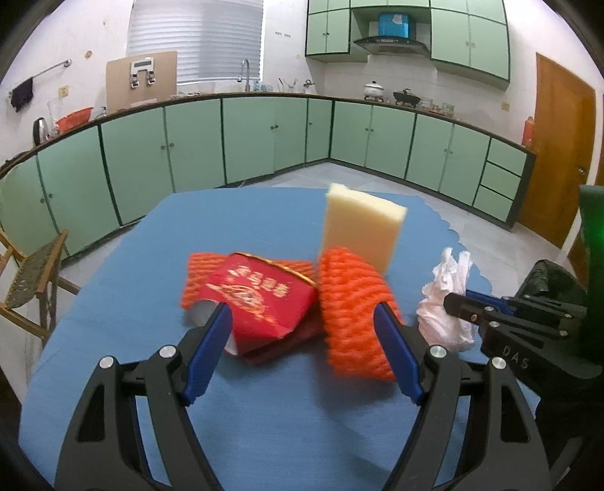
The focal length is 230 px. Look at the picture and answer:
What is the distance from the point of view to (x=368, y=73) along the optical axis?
219.8cm

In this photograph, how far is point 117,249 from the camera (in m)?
0.268

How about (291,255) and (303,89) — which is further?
(303,89)

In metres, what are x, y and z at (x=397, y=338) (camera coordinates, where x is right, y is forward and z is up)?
(0.037, 0.082, -0.036)

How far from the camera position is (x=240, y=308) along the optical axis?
0.490 ft

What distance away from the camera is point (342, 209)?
0.211 meters

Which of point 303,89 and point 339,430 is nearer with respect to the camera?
point 339,430

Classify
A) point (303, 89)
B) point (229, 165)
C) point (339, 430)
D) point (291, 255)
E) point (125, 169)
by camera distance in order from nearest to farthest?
point (339, 430) → point (291, 255) → point (125, 169) → point (229, 165) → point (303, 89)

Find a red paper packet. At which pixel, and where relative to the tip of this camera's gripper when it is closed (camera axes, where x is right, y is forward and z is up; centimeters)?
(261, 298), offset (-3.4, 4.7, -0.6)

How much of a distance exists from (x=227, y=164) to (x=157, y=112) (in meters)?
0.707

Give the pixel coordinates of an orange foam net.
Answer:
(351, 302)

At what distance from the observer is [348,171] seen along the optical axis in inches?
90.95

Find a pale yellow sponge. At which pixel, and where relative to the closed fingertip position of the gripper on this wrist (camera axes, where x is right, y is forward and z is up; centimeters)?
(361, 230), offset (5.3, 8.0, 5.0)

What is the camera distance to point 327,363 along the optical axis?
0.166 meters

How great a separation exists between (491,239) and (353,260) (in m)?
1.856

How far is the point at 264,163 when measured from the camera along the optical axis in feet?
6.218

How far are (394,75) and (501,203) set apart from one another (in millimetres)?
1858

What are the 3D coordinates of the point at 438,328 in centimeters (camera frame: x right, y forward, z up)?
(10.9, 15.9, -6.7)

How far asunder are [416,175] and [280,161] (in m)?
1.314

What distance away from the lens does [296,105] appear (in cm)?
184.1

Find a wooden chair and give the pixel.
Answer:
[34, 280]
